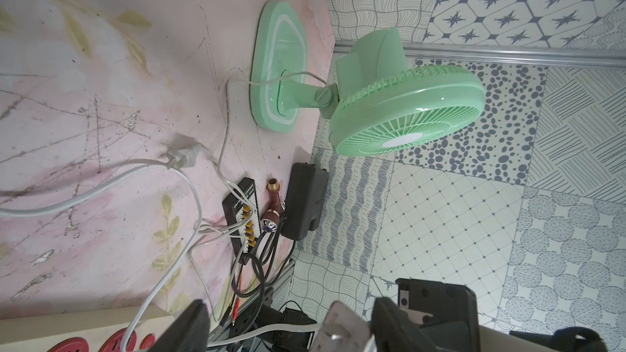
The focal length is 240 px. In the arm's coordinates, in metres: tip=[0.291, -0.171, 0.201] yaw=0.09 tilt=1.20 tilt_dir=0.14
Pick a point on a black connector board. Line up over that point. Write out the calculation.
Black connector board: at (236, 210)
Going straight down, the gripper lands at: (39, 218)
Offset right in the image ≈ 0.202 m
Offset up in the image ≈ -0.110 m, ignoring height (the point only appears above the landing spot because of the viewpoint)
Image right, in the arm's axes = (cos(yaw), sin(yaw)) = (cos(0.09), sin(0.09)) = (0.996, 0.090)
Image up, in the arm's axes = (-sin(yaw), cos(yaw)) = (-0.090, 0.996)
Move = offset right · image right + offset up · image up = 0.202 · (0.996, 0.090) + (-0.110) · (-0.090, 0.996) = (0.211, -0.091) m
Goal = tip + move = (0.291, -0.171) + (0.211, -0.091) = (0.502, -0.262) m
Distance to move = √(0.211² + (-0.091)²) = 0.230 m
Lined up before the move (within 0.02 m)? 0.230 ≥ 0.02, so no
